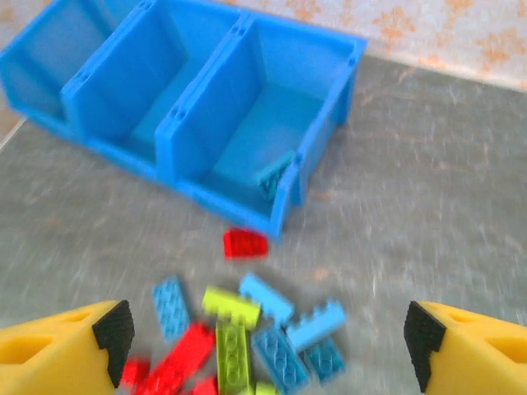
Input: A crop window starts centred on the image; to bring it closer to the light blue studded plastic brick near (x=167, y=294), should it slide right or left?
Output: left
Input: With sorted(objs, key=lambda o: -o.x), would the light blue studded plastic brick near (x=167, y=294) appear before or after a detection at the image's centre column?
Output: after
